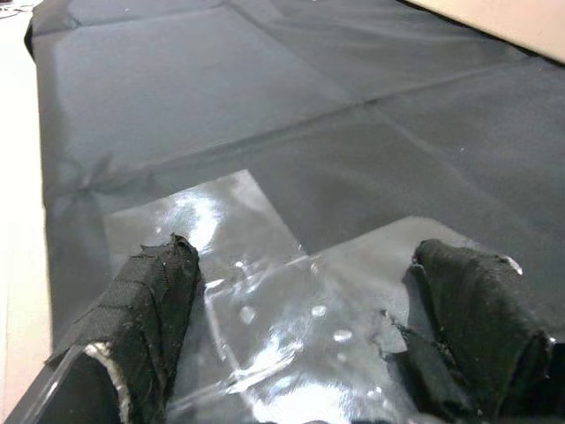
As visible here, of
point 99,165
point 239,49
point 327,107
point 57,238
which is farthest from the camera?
point 239,49

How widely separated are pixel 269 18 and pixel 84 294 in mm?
256

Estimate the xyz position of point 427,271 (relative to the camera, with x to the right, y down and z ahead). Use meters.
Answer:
(0.037, 0.015, 0.093)

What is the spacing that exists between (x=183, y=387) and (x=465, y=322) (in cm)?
6.6

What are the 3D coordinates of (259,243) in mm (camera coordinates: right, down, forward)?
(-9, 10, 122)

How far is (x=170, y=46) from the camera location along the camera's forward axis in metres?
0.246

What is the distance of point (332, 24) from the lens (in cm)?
27.2

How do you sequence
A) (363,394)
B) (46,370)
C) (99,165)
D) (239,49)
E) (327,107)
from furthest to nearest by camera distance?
(239,49) → (327,107) → (99,165) → (363,394) → (46,370)

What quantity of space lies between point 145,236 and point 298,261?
0.054 m

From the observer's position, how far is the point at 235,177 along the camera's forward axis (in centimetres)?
14.8

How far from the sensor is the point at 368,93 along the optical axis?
19.9 centimetres

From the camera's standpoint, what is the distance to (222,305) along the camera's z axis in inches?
4.04

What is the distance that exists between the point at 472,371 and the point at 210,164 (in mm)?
120

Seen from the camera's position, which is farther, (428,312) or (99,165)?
(99,165)

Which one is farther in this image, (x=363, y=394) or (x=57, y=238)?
(x=57, y=238)

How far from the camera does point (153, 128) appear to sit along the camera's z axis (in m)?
0.175

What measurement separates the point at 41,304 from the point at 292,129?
12.3 centimetres

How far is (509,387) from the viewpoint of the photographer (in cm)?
6.3

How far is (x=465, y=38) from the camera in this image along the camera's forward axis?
0.821 feet

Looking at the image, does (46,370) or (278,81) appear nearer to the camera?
(46,370)

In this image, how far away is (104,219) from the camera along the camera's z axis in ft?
0.429

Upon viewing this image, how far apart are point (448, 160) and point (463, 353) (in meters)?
0.101

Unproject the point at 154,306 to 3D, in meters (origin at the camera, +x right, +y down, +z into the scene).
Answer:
(-0.026, 0.019, 0.072)
